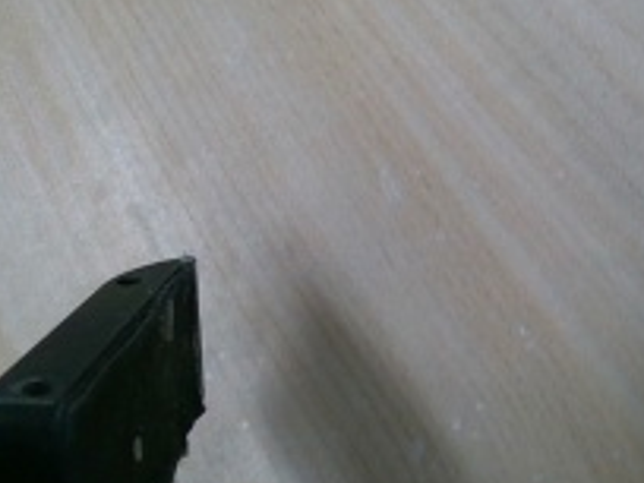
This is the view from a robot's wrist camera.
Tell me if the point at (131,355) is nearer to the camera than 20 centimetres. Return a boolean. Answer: True
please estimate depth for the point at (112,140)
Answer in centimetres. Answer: It's about 13.2 centimetres away.
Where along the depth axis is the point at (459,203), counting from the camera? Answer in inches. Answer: Approximately 4.5 inches.
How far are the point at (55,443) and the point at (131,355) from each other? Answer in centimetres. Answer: Looks like 1.4 centimetres.
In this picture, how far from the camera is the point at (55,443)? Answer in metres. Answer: I'd say 0.065 metres.
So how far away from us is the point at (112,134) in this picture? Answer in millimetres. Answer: I'd say 133 millimetres.
